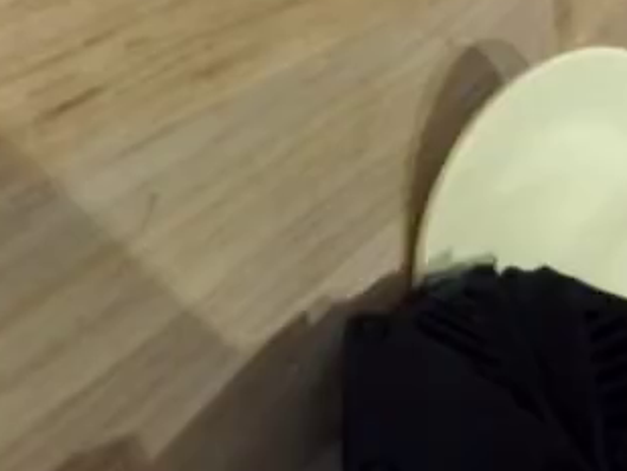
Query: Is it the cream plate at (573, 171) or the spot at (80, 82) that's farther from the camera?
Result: The cream plate at (573, 171)
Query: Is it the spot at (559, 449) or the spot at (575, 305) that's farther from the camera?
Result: The spot at (575, 305)
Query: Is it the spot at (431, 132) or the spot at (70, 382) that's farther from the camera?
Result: The spot at (431, 132)
